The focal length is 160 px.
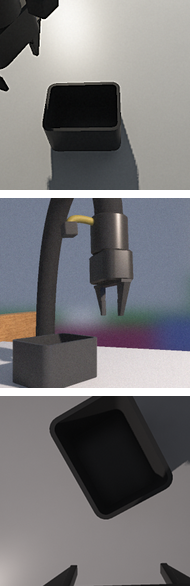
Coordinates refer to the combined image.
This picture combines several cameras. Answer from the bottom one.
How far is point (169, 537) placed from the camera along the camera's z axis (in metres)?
0.237

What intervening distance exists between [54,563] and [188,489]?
0.783 feet

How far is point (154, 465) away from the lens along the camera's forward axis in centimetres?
19.6

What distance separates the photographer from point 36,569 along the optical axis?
0.271 metres

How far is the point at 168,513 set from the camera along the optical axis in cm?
23.5

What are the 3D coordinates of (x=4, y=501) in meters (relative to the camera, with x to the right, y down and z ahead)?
(-0.138, 0.017, 0.270)

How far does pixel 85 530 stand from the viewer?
0.255m

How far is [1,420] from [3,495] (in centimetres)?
11.2

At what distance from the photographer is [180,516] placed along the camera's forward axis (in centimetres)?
23.2

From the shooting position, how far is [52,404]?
248 millimetres

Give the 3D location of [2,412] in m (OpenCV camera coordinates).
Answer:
(-0.134, -0.114, 0.259)

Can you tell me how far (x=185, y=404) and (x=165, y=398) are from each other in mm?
29

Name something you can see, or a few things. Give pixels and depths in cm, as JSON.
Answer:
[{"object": "bin", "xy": [111, 451], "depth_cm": 23.7}]

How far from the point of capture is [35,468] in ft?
0.849
